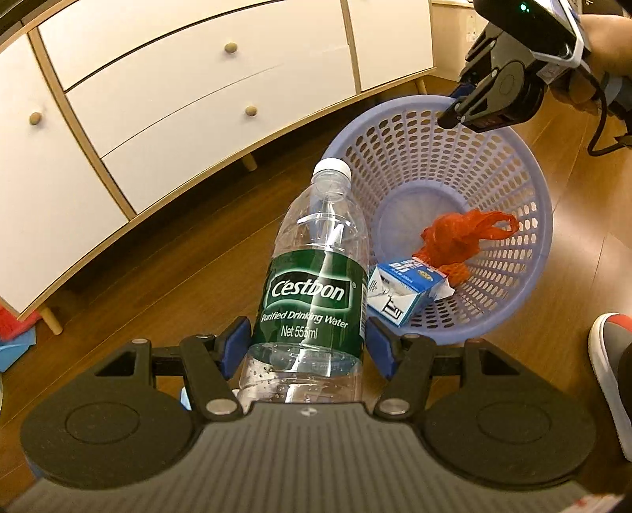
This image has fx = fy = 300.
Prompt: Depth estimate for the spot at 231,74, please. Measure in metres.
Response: 0.47 m

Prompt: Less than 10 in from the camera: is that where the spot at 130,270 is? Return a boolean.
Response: False

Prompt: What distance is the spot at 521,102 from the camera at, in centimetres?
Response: 14 cm

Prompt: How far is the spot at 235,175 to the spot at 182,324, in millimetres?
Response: 432 mm

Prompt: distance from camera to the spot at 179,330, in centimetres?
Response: 46 cm

